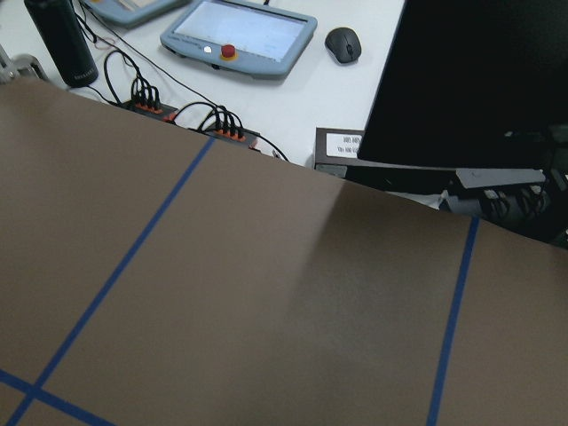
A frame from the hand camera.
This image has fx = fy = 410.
**How far away does the point at (161, 206) sit from the point where this was shot? Tell me briefly.**
The point at (161, 206) appears at a camera distance of 55.9cm.

**Tell me: the point at (453, 38) or the point at (147, 278), which is nearer the camera? Use a full sentence.**
Measured from the camera, the closer of the point at (453, 38) and the point at (147, 278) is the point at (453, 38).

**Taking depth into account, what's the distance between the point at (161, 206) and the point at (147, 278)? Use a full sentence.**
The Euclidean distance from the point at (161, 206) to the point at (147, 278) measures 10.5cm.

**Are the camera and the point at (443, 364) less than 30cm apart?**
No

**From where this photo was taken, how far away is the point at (527, 151)? Tell me briefly.**
From the lens, the point at (527, 151) is about 52.7cm away.

